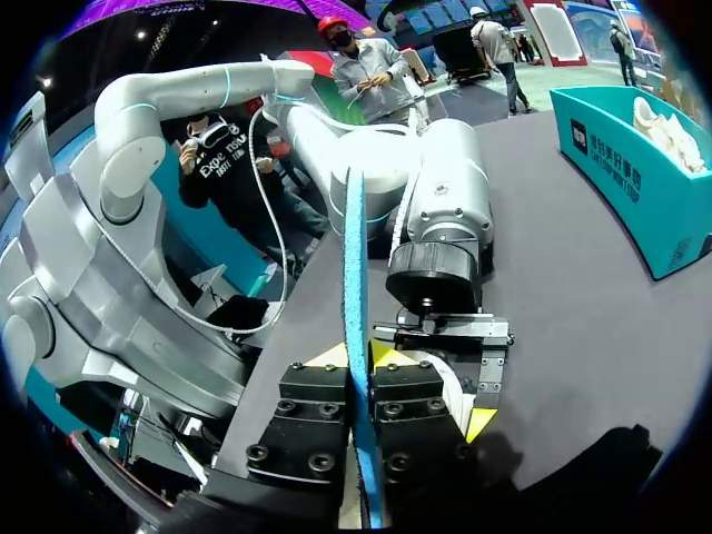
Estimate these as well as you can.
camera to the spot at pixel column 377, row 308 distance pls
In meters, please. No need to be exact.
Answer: 0.33 meters, roughly.
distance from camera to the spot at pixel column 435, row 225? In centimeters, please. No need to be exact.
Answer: It's about 22 centimeters away.
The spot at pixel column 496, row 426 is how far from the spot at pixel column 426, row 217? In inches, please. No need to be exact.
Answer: Around 9 inches.
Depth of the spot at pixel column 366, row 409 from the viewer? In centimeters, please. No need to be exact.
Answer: Roughly 9 centimeters from the viewpoint.
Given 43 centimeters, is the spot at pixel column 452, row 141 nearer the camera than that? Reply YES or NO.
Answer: YES
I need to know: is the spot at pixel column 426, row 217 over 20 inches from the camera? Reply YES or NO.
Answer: NO
